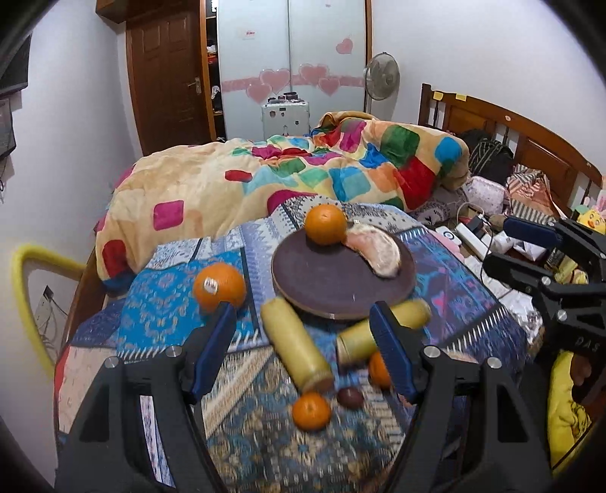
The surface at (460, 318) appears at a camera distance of 23.9 centimeters.
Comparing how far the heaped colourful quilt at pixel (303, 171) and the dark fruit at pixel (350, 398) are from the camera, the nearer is the dark fruit.
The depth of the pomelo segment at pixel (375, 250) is 31.8 centimeters.
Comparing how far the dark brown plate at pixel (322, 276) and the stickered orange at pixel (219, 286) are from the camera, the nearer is the stickered orange.
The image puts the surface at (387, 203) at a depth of 62.1 centimeters.
